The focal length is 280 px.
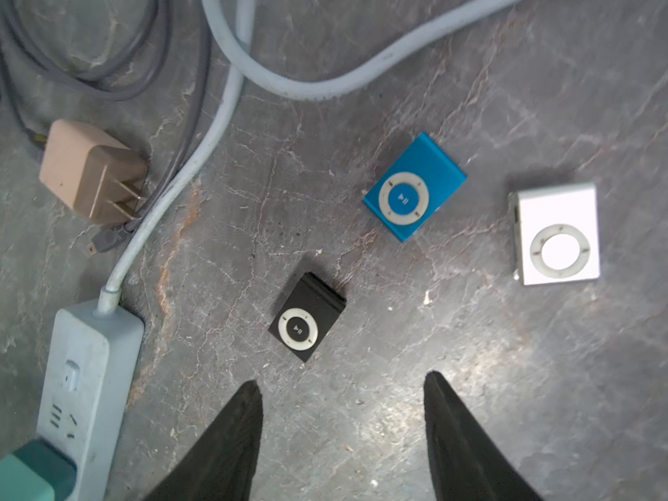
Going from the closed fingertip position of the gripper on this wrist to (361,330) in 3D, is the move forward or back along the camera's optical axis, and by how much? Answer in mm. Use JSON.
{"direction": "forward", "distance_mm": 62}

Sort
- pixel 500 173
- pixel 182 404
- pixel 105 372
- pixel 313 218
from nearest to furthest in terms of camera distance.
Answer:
1. pixel 500 173
2. pixel 313 218
3. pixel 105 372
4. pixel 182 404

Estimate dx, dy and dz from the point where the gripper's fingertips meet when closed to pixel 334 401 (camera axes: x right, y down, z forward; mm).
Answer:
(-2, 36, 73)

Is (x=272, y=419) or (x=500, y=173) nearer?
(x=500, y=173)

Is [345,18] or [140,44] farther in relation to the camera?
[140,44]

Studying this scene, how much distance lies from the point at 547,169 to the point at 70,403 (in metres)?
0.302

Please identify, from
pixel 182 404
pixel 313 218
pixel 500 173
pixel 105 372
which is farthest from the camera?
pixel 182 404

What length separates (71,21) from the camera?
0.173 meters

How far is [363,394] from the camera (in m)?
0.164

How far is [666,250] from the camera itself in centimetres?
11.7

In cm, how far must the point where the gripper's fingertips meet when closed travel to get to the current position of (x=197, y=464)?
4.6

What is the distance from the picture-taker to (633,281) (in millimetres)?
122

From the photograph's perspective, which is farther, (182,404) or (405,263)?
(182,404)

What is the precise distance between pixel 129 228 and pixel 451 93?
20.2 cm

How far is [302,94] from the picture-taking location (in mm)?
121

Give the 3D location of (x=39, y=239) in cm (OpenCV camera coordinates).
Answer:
(-21.7, -0.8, 21.0)

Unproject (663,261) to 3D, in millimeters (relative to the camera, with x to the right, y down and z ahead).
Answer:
(142, 4, 118)

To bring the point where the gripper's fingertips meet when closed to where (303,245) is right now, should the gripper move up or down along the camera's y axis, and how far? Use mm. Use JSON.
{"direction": "up", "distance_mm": 51}

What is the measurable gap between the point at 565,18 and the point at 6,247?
37.6 centimetres

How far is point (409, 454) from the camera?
6.41 inches

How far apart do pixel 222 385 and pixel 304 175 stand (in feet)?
0.457

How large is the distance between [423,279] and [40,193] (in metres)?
0.268

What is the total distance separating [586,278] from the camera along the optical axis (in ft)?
0.386

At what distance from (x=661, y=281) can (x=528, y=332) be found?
0.056 meters

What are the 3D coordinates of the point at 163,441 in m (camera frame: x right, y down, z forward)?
(-0.125, 0.130, 0.211)

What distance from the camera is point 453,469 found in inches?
3.03

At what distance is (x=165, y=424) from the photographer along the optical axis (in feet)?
0.682
